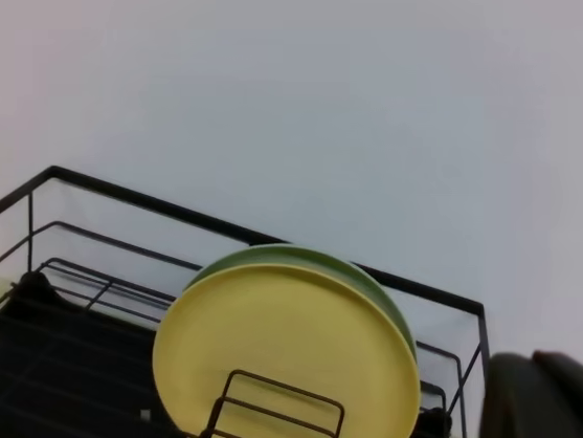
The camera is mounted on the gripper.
So how far away from us is the spot at [575, 40] in this picture? (in cm) Round it.
Answer: 43
Between the spot at [457, 359] and the spot at [298, 342], which is further from where the shot was taken?
Answer: spot at [457, 359]
how far away is the spot at [352, 4] from the camera in this shot
(in cm) Round it.
Answer: 45
Next, the distance between the spot at [575, 40] and the spot at [352, 4]. (in cm) Round it.
Answer: 15
How far is the spot at [457, 359] away from the spot at [451, 338]? (in cm) Round it.
Answer: 2
